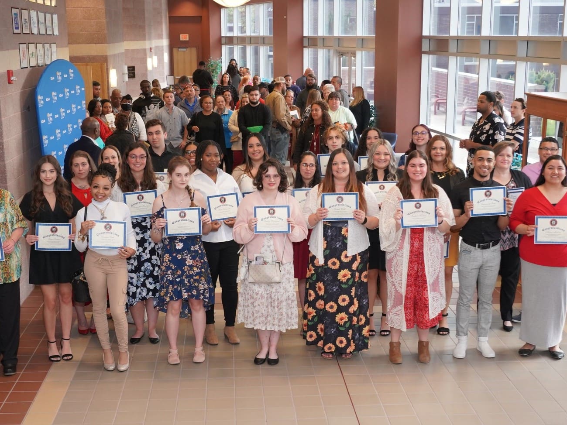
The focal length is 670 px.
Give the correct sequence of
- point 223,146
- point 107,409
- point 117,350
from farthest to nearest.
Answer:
point 223,146 → point 117,350 → point 107,409

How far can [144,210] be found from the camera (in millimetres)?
5327

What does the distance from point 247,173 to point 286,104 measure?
5.47m

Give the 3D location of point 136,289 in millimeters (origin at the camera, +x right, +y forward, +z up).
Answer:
(-1202, 5497, -628)

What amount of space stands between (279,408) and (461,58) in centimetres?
828

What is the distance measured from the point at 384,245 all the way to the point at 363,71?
40.0 feet

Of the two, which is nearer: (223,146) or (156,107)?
(223,146)

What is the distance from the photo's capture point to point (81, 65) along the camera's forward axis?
14076mm

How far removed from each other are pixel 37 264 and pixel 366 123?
6715mm

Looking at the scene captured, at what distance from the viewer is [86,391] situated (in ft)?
16.1

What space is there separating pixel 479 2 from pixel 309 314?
283 inches

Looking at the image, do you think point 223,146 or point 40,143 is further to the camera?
point 223,146

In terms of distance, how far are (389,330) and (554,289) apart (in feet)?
4.66

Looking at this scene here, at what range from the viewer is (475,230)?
17.3ft

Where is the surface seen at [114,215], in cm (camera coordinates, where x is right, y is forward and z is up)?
(-125, 495, -2)

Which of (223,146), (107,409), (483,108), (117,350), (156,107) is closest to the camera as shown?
(107,409)

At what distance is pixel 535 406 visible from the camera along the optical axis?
468 centimetres

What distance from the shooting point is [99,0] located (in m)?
14.1

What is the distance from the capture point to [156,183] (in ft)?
18.1

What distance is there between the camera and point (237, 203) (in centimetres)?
525

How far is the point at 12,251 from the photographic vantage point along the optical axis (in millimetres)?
5016

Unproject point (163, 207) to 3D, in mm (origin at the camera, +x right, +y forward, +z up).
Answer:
(-913, 5105, 35)
